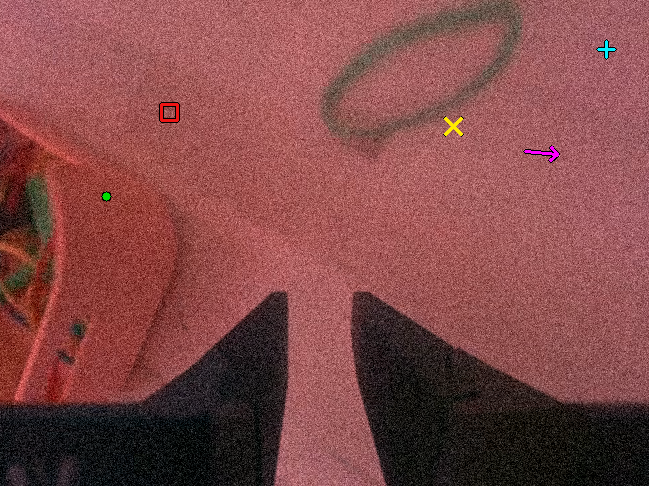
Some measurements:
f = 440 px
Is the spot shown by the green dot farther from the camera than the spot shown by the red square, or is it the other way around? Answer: The spot shown by the red square
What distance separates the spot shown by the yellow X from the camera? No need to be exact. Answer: 17 centimetres
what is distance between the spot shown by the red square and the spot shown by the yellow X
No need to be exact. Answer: 13 centimetres
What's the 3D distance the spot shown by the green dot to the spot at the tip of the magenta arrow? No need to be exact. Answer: 16 centimetres
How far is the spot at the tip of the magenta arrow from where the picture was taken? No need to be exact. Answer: 16 centimetres
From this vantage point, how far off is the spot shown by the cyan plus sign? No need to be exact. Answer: 15 centimetres
